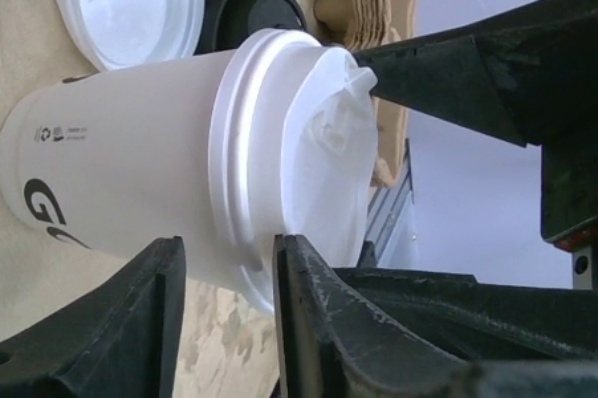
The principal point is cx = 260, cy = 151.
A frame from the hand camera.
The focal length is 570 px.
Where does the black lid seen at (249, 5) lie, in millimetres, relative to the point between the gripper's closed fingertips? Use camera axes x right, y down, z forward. (2, -100, 148)
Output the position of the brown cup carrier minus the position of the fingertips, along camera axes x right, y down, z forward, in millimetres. (89, -140, 286)
